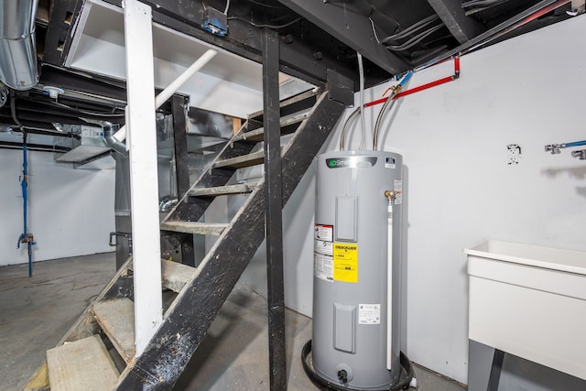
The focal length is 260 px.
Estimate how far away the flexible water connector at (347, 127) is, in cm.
183.7
